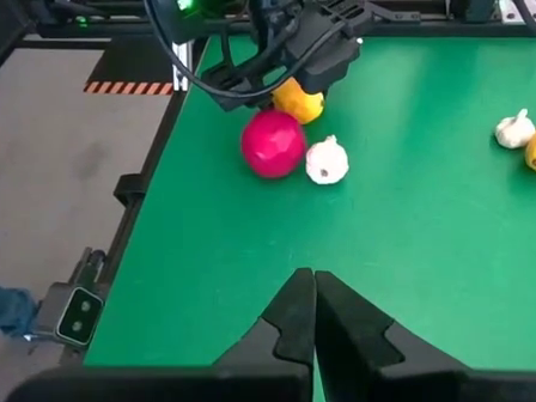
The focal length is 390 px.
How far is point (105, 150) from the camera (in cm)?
163.7
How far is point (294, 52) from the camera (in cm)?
33.0
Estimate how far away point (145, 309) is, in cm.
36.2
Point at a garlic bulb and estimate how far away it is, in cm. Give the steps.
Location: (328, 160)
Opposite edges: (306, 173), (346, 152)
Span in the image = sqrt((346 - 306)**2 + (173 - 152)**2) = 45 px
Physical span ~ 4.5 cm
Distance = focal length * physical span / span in the image = 390 * 4.5 / 45 = 39.0 cm
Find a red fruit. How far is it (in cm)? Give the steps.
Location: (272, 142)
Opposite edges: (254, 171), (291, 116)
Span in the image = sqrt((291 - 254)**2 + (171 - 116)**2) = 66 px
Physical span ~ 6.5 cm
Distance = focal length * physical span / span in the image = 390 * 6.5 / 66 = 38.4 cm
